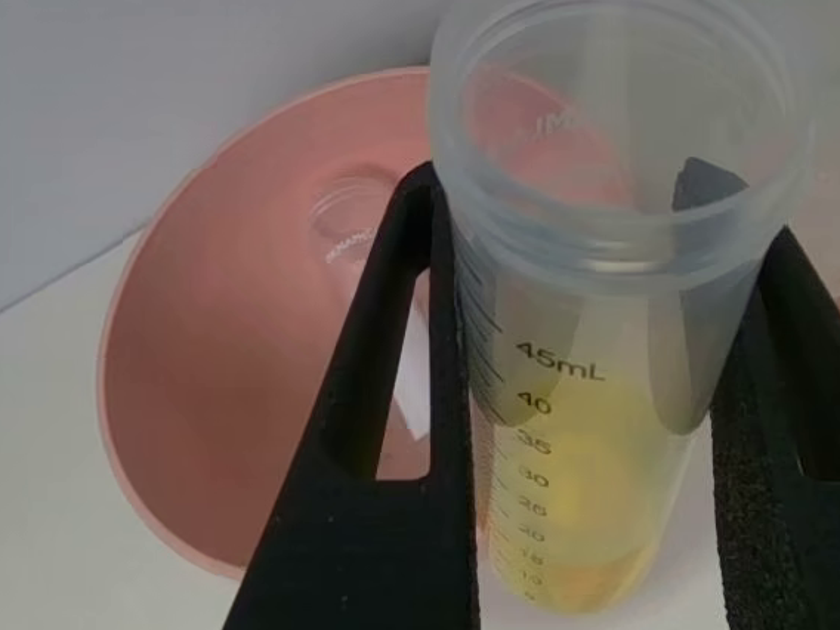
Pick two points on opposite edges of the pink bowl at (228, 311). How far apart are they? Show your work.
Physical size ≈ 13.4 cm
Edges: (142, 517), (333, 84)
Size in the image = √((333 - 142)² + (517 - 84)²) = 473 px
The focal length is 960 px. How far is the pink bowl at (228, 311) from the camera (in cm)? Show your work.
Distance from the camera = focal length · physical size / size in the image = 960 · 13.4 / 473 = 27.2 cm
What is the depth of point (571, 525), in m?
0.126
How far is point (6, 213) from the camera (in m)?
0.351
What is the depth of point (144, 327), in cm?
27.4
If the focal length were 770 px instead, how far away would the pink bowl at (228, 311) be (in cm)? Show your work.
Distance from the camera = focal length · physical size / size in the image = 770 · 13.4 / 473 = 21.8 cm
